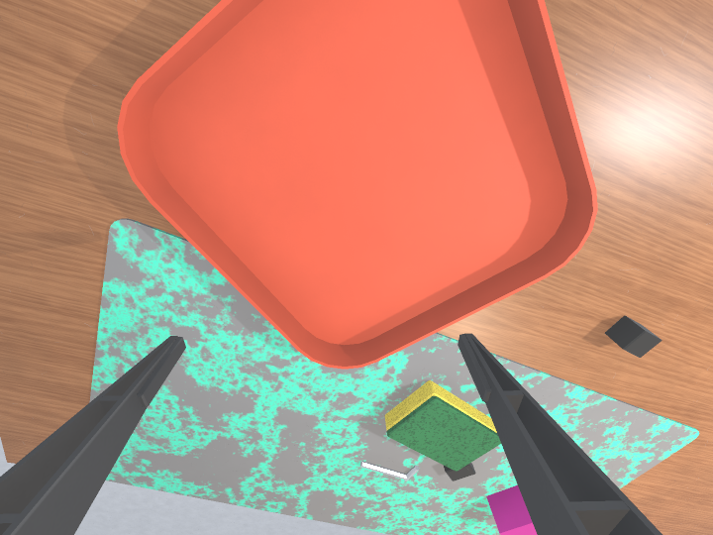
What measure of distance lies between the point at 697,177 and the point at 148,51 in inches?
15.34

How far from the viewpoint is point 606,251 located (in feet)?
0.856

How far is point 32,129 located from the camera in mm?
204

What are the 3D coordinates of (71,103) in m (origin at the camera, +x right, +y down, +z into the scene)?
(-0.181, -0.104, 0.198)

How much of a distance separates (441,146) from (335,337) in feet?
0.600

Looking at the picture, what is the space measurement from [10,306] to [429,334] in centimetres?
35.7

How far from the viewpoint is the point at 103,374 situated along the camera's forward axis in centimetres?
30.4

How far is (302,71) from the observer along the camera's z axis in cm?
19.0

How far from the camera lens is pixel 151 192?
19.7 cm

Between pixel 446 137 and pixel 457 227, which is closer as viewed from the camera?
pixel 446 137

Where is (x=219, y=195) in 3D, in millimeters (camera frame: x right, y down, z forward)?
(-98, -52, 223)

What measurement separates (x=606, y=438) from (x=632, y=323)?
0.630ft

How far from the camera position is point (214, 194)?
8.77 inches

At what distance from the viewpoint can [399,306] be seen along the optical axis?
27.4cm

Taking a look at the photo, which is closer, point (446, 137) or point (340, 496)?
point (446, 137)

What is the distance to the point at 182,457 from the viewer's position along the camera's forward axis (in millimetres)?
370

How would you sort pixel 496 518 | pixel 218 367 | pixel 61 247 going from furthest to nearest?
pixel 496 518 → pixel 218 367 → pixel 61 247
